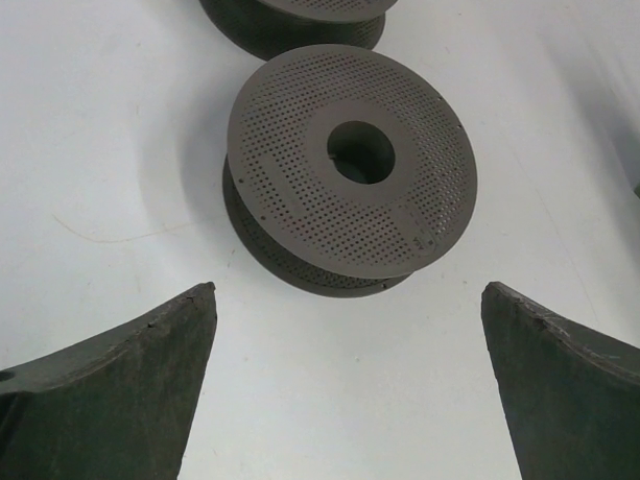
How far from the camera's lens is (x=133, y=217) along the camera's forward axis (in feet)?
1.142

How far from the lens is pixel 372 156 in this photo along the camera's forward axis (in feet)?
1.239

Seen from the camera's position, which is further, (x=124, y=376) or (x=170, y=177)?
(x=170, y=177)

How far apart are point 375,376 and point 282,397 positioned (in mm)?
74

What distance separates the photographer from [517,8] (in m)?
0.552

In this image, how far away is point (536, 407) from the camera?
0.332ft

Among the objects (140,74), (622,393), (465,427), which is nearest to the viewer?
(622,393)

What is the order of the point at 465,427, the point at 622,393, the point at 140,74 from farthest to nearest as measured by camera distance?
the point at 140,74, the point at 465,427, the point at 622,393

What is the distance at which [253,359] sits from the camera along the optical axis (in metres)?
0.334

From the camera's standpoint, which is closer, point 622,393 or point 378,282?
point 622,393

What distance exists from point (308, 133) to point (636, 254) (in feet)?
1.274

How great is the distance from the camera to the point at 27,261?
0.321 m

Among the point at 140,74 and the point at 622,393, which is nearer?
the point at 622,393

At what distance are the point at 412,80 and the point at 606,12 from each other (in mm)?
442

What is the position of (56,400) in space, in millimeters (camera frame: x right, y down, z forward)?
(-40, 24, 71)

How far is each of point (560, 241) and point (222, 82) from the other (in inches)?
14.28

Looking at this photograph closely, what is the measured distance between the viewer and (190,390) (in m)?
0.127

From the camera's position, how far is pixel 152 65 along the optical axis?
1.299ft

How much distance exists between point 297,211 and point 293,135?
6.0 centimetres

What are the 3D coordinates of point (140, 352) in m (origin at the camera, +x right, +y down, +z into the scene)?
(-0.037, 0.024, 0.097)

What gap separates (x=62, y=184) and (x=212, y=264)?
124 millimetres

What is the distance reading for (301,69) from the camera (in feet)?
1.148

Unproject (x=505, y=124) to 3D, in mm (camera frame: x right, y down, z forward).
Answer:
(204, -127, 477)
